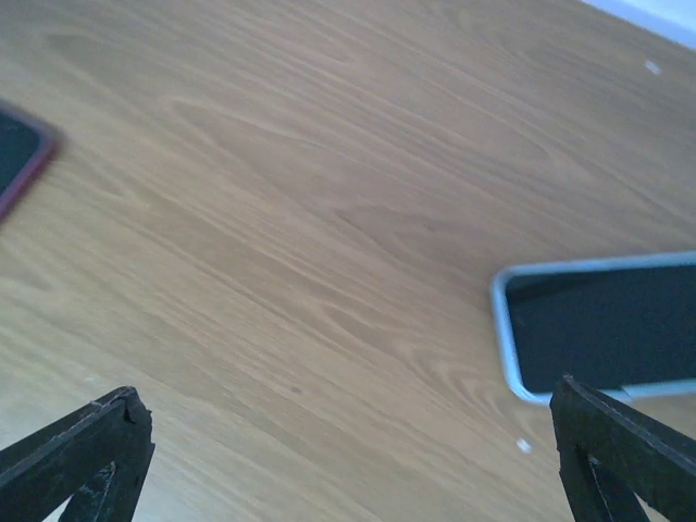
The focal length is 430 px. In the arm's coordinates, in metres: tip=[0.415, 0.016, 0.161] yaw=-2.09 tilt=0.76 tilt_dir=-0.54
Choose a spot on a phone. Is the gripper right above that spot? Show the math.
Phone: pixel (610, 323)
Spot straight below the gripper: (346, 400)
Gap right in the picture ≈ 0.151 m
Gap up in the picture ≈ 0.039 m
Picture right, in the arm's axes = (cos(yaw), sin(yaw)) = (cos(-2.09), sin(-2.09)) = (-0.496, -0.868)
Picture up, in the arm's axes = (-sin(yaw), cos(yaw)) = (0.868, -0.496)
Move = gap right · picture right + gap up · picture up = 0.151 · (-0.496, -0.868) + 0.039 · (0.868, -0.496) = (-0.041, -0.150) m
Target = tip + move = (0.415, 0.016) + (-0.041, -0.150) = (0.374, -0.134) m
Distance to move = √((-0.041)² + (-0.150)²) = 0.156 m
Lined up (within 0.02 m)? 0.156 ≥ 0.02, so no
